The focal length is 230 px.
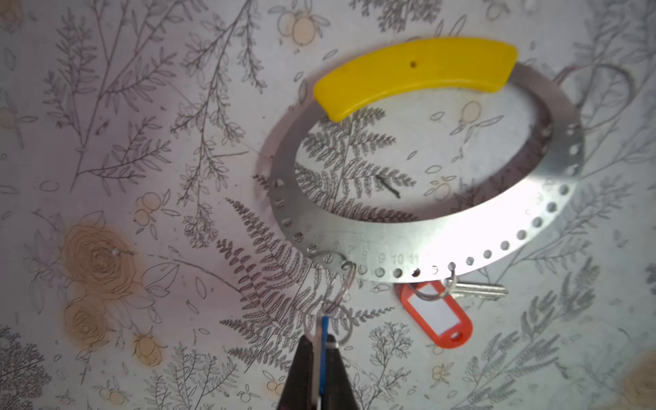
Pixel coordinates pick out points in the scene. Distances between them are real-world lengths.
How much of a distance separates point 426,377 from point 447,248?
0.077 m

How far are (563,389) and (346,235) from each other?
15.3 cm

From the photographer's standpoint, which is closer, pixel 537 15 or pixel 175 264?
pixel 537 15

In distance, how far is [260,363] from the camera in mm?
137

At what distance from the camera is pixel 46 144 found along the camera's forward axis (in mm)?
114

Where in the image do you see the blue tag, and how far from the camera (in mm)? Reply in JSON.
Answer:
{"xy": [325, 340], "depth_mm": 85}

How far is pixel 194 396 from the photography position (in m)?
0.145

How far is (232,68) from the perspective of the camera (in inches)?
4.01

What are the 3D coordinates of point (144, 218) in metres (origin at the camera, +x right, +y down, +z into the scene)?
(-0.091, 0.001, 0.120)

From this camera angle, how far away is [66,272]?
0.130 metres

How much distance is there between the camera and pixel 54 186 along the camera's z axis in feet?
0.389

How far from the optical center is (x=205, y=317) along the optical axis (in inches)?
5.18

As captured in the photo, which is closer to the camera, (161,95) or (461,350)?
(161,95)

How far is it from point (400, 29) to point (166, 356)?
0.668 feet

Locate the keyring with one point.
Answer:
[425,234]

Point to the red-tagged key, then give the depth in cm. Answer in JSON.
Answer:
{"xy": [472, 291], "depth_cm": 12.0}

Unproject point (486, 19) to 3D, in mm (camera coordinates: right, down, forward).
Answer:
(69, -75, 93)

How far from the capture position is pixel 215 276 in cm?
12.5

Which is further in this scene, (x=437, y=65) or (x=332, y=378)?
(x=437, y=65)

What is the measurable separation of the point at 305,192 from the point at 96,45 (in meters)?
0.111
